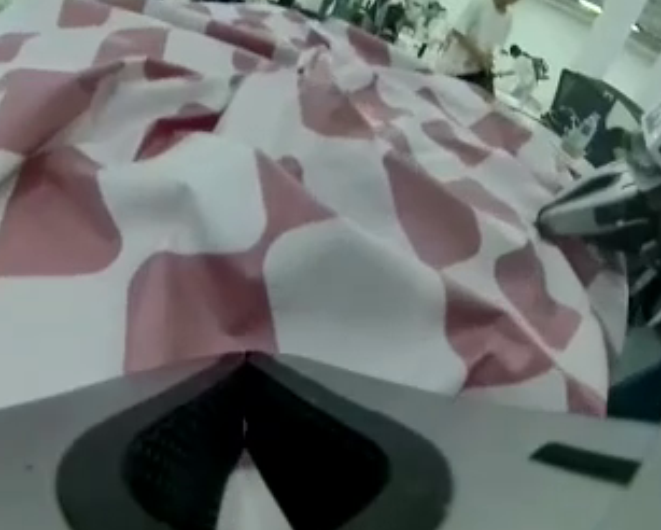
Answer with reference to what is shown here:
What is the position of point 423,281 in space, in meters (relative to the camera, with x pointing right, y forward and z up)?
(0.050, 0.183, -0.009)

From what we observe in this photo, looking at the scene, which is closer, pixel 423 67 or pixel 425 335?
pixel 425 335

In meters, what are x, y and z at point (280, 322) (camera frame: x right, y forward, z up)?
(-0.023, 0.158, -0.028)

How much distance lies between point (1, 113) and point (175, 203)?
14.8 cm

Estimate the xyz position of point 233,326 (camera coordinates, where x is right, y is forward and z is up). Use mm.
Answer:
(-47, 158, -32)

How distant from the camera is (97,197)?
15.0cm

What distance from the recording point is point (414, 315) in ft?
0.59

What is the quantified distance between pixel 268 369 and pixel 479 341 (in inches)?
5.43

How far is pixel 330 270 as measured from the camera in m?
0.17

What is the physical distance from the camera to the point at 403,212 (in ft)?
0.73

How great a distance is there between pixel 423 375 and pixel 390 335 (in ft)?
0.09

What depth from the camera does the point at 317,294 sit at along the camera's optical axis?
16.2 cm

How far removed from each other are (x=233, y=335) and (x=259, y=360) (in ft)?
0.19

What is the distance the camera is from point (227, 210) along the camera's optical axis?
6.56 inches

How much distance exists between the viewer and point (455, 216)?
9.12 inches

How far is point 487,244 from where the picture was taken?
0.774 ft

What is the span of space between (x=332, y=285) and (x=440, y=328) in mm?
66

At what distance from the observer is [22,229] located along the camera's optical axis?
0.13 meters

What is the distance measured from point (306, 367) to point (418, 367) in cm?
8.7
